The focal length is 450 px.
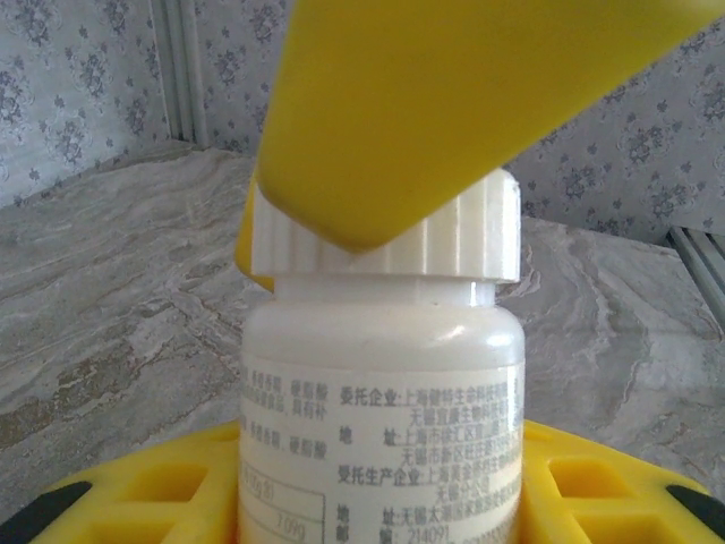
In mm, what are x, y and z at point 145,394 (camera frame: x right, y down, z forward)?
(-147, 81, 291)

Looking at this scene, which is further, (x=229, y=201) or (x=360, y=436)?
(x=229, y=201)

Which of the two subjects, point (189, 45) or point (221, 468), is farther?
point (189, 45)

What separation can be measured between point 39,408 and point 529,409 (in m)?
0.324

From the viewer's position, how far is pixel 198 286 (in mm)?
387

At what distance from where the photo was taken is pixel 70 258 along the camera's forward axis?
39.8 centimetres

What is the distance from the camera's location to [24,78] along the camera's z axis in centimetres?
45.3

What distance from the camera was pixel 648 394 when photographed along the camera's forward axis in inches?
13.44

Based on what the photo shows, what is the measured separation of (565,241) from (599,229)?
141 mm

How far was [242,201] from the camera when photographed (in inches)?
20.45

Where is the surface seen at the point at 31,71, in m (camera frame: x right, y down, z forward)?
(-0.351, -0.209, 0.458)

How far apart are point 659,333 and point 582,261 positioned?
0.118 metres

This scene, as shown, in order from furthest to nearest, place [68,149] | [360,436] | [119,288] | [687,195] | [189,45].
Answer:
1. [189,45]
2. [687,195]
3. [68,149]
4. [119,288]
5. [360,436]

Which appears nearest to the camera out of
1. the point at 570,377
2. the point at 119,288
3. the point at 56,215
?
the point at 570,377

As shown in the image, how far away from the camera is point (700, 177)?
56.0cm

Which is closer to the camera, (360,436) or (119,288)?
(360,436)

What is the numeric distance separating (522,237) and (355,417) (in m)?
0.513

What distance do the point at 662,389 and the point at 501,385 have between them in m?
0.371

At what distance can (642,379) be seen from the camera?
0.355 meters

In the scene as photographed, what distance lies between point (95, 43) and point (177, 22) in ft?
0.422

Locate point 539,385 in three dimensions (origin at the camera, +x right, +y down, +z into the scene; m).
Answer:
(0.131, 0.086, 0.337)

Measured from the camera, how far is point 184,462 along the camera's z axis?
0.068 m

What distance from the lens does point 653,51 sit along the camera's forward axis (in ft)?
0.123
